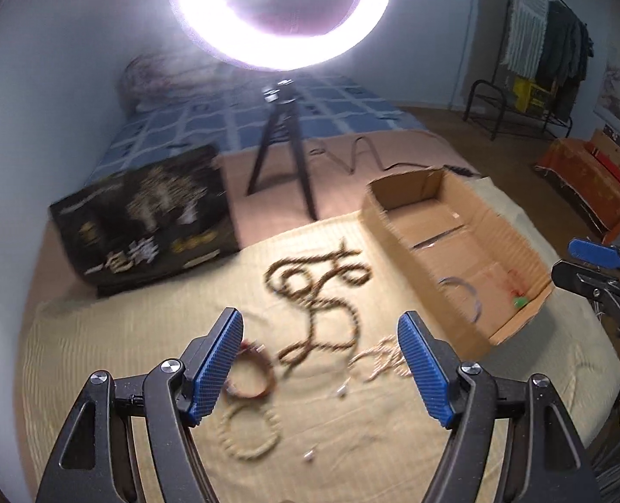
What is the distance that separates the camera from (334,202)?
423 millimetres

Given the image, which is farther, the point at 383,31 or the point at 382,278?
the point at 383,31

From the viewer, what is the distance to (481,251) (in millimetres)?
343

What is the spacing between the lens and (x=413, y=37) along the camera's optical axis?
1.256 metres

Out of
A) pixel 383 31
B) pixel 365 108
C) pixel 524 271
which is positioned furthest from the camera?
pixel 383 31

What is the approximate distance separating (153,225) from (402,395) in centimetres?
33.0

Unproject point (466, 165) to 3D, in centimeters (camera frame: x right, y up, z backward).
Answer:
(37.2, 20.4, -53.1)

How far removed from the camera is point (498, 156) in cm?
127.9

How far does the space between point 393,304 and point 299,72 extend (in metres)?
1.244

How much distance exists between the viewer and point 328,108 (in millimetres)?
745

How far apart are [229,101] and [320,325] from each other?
853 millimetres

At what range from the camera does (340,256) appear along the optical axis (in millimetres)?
341

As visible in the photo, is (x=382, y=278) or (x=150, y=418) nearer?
(x=150, y=418)

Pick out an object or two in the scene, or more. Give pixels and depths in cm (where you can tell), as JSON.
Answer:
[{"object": "long brown bead necklace", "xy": [317, 287]}, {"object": "red-brown bangle", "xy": [252, 376]}, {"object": "silver bangle", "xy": [466, 294]}, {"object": "beige cloth", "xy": [144, 318], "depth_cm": 27.6}, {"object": "black printed bag", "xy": [144, 218], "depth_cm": 26.5}, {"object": "pale bead bracelet", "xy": [252, 437]}]

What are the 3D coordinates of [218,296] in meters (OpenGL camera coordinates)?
(-0.109, -0.054, -0.304)

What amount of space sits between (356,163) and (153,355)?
47.0 centimetres

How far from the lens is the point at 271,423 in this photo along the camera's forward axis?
21.3 centimetres

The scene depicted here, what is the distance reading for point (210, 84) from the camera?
0.850 metres
